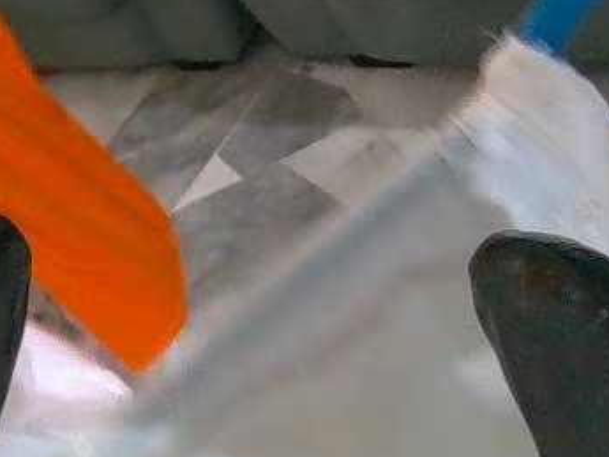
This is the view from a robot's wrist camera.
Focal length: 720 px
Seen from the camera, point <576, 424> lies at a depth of 8.4 centimeters.
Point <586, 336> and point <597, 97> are 12.4 centimeters apart.
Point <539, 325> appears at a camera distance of 9.2 centimeters.
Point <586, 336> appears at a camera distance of 8.1 centimeters.
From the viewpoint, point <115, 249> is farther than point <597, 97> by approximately 71.2 centimeters.
